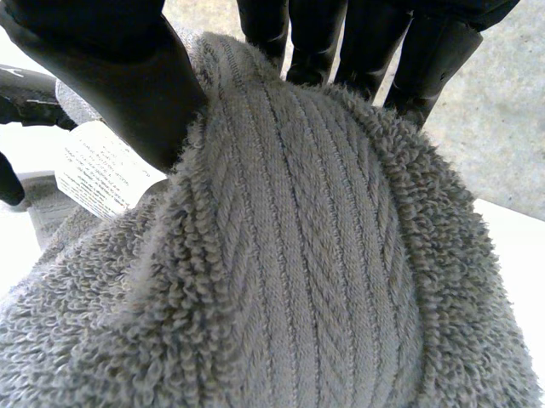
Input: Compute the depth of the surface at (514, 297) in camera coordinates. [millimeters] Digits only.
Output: 388
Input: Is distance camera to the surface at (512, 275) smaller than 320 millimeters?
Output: no
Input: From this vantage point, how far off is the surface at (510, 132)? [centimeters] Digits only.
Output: 55.3
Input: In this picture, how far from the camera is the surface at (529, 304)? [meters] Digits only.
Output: 0.380
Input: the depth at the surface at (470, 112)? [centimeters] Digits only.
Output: 57.4
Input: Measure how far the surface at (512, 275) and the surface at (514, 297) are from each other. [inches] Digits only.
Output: 1.6
